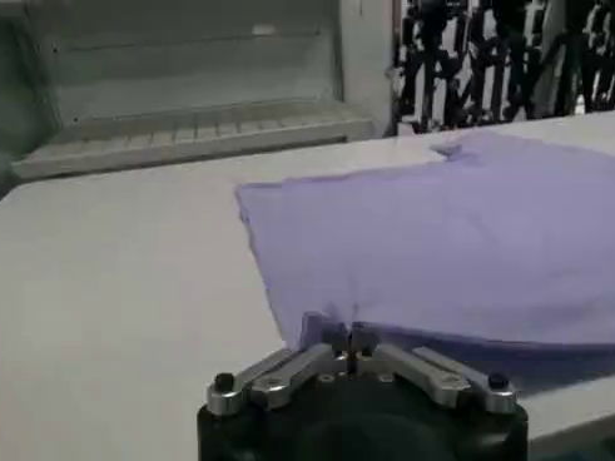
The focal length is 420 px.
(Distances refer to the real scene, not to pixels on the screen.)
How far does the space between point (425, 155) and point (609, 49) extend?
1.246 meters

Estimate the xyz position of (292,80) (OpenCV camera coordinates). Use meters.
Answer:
(-0.049, -0.505, 1.404)

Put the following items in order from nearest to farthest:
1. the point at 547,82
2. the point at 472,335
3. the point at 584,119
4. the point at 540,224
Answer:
the point at 472,335, the point at 540,224, the point at 584,119, the point at 547,82

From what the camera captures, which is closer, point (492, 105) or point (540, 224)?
point (540, 224)

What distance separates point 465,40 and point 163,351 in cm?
112.7

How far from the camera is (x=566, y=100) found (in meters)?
1.387

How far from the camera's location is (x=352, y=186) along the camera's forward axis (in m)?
0.561

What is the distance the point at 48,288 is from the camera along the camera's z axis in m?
0.396

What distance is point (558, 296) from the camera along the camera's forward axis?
331mm

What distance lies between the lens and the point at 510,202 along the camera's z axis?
0.487 metres

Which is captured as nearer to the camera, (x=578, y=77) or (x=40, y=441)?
(x=40, y=441)

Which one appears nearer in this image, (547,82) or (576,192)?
(576,192)

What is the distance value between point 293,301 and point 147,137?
3.045ft

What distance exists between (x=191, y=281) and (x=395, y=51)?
2.719ft

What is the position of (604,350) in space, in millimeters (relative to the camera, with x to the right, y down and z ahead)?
(208, 84, 278)

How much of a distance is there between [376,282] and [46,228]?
0.415 meters

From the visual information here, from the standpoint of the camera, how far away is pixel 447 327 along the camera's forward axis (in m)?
0.307

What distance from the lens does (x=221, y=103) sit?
1.384 m

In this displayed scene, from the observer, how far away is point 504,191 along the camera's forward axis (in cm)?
51.7

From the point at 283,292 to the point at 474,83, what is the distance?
1.207 meters

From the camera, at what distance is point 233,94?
138.1 centimetres

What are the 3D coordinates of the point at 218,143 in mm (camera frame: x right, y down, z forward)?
(-227, -223, 1073)

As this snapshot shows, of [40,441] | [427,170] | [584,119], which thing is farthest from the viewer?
[584,119]
